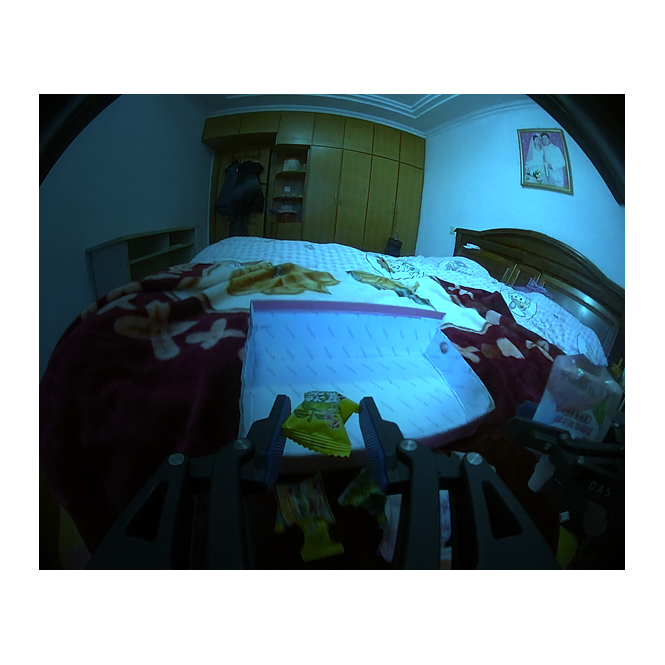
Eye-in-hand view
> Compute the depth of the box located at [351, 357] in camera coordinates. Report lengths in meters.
Close to 0.33 m.
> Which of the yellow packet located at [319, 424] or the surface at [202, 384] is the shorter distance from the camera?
It looks like the yellow packet located at [319, 424] is nearer.
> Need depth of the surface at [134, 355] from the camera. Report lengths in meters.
It's 0.24 m away.
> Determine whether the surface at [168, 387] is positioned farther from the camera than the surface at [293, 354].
no
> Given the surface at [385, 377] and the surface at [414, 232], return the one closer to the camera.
The closer one is the surface at [385, 377].
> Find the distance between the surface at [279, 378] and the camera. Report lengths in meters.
Depth: 0.28 m.
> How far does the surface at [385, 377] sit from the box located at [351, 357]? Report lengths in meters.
Somewhere around 0.06 m.
